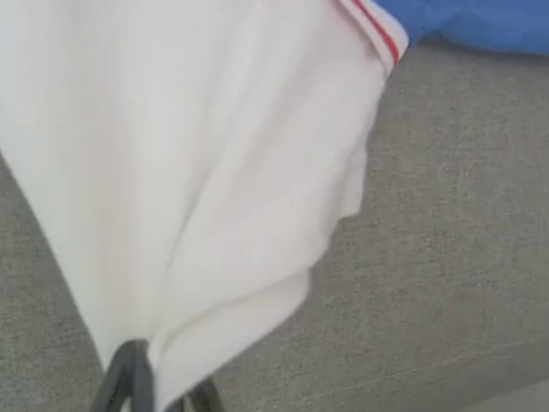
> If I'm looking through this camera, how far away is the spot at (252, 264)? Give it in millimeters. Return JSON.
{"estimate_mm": 132}
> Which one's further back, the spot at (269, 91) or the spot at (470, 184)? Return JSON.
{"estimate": "spot at (470, 184)"}
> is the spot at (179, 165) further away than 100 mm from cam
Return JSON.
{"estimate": true}
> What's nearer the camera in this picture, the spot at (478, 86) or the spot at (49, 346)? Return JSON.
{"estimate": "spot at (49, 346)"}
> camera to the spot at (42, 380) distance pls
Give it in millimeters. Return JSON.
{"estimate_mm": 149}
